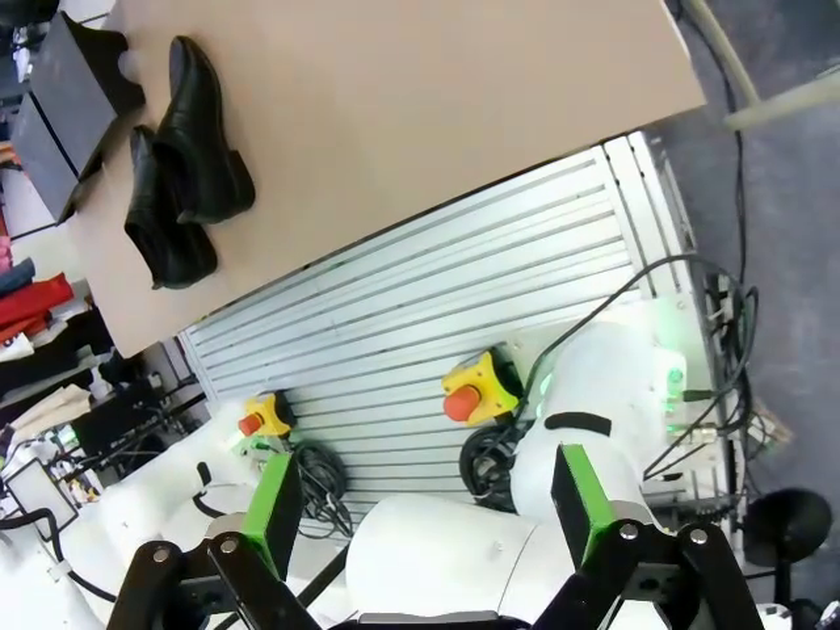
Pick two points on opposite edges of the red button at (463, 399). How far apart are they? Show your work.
True size ≈ 4.7 cm
Edge pixels: (450, 416), (473, 387)
Apparent size = √((473 − 450)² + (416 − 387)²) = 37 px
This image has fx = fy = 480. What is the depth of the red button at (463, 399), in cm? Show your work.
Depth = focal length × true size / apparent size = 480 × 4.7 / 37 = 61.0 cm
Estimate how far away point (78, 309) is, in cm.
192.0
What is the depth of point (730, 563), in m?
0.073
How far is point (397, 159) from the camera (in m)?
0.450
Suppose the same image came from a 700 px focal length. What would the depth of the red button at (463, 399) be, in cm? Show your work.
Depth = focal length × true size / apparent size = 700 × 4.7 / 37 = 88.9 cm
